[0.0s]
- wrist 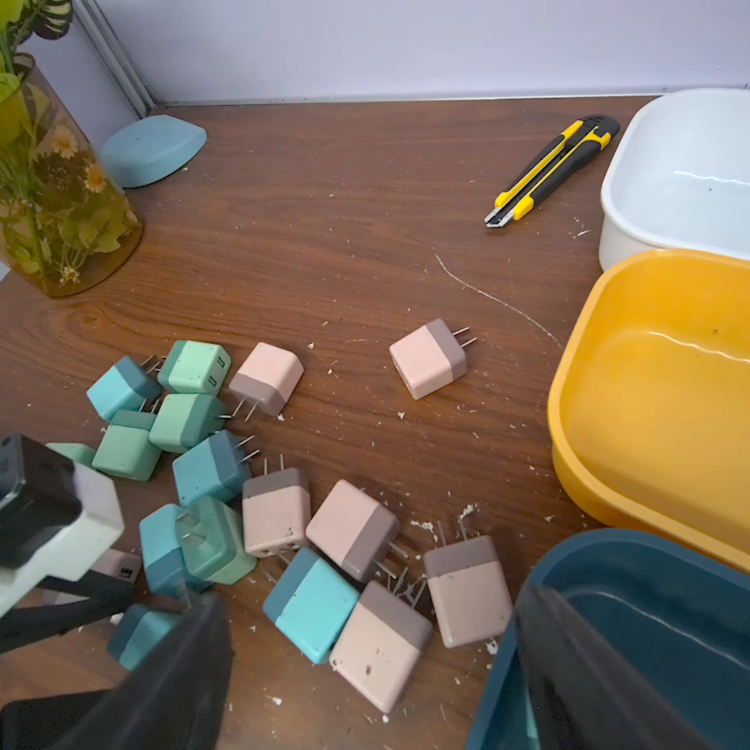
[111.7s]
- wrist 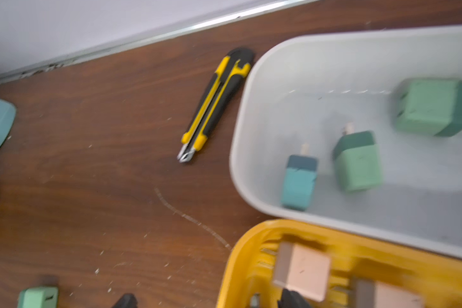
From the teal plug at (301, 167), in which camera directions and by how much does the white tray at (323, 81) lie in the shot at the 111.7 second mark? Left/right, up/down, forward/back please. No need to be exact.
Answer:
Right by 0.03 meters; up by 0.09 meters; forward by 0.03 meters
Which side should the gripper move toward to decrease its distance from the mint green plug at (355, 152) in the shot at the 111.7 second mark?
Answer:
Right
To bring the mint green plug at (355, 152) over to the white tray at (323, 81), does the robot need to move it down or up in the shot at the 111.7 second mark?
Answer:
Up
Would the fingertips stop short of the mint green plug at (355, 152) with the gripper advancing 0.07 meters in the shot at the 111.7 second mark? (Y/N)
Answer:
Y
